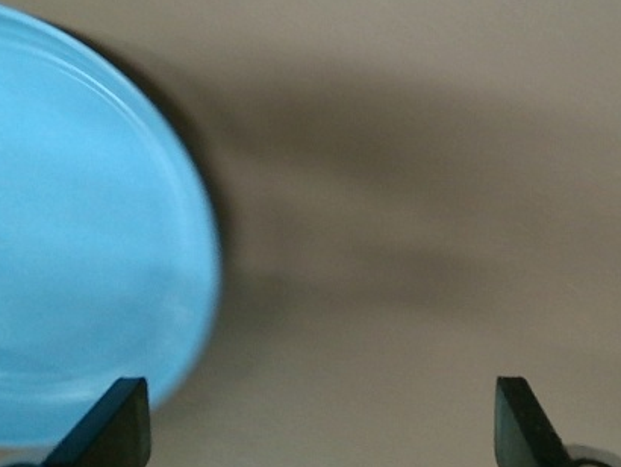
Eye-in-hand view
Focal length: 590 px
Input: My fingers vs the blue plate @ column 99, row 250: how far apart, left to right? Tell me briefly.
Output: Best guess: 105 millimetres left.
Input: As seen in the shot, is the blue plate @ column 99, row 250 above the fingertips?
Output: Yes.
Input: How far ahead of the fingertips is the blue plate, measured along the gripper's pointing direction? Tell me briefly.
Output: About 95 millimetres along the axis.
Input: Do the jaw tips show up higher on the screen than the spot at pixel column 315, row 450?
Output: Yes.
